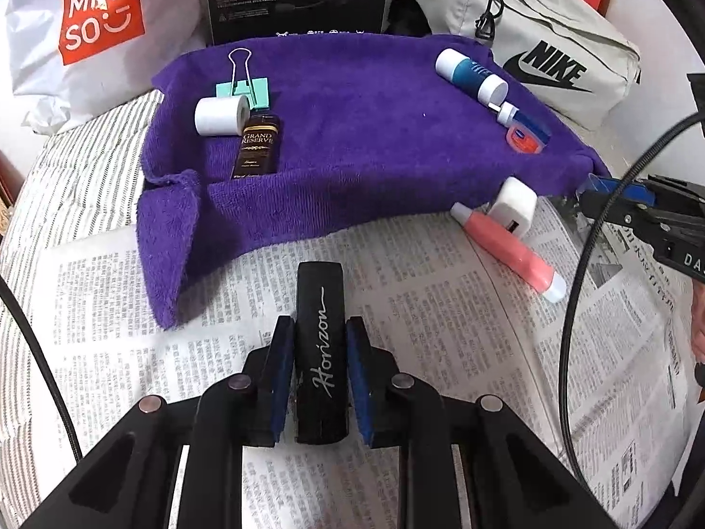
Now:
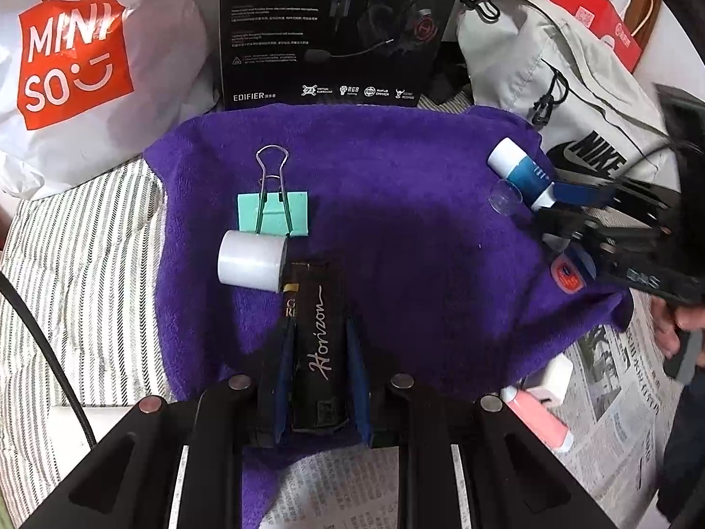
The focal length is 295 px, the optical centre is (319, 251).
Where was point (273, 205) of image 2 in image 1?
[242, 89]
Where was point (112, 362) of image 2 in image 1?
[105, 207]
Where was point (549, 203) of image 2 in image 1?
[496, 89]
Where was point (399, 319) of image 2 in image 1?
[341, 151]
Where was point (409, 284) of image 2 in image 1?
[352, 131]
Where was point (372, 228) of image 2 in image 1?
[323, 103]
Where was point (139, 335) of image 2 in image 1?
[131, 184]
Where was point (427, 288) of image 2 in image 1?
[369, 134]
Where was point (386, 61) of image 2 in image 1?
[342, 7]
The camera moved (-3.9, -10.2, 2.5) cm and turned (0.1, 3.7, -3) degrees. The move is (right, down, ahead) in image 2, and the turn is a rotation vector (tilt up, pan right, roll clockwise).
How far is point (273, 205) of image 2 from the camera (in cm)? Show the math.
In image 1: (242, 89)
Lens distortion: too large to triangulate
Depth by eye ≈ 16.9 cm
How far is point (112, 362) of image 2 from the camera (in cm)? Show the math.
In image 1: (105, 207)
Lens distortion: too large to triangulate
Depth by eye ≈ 12.9 cm
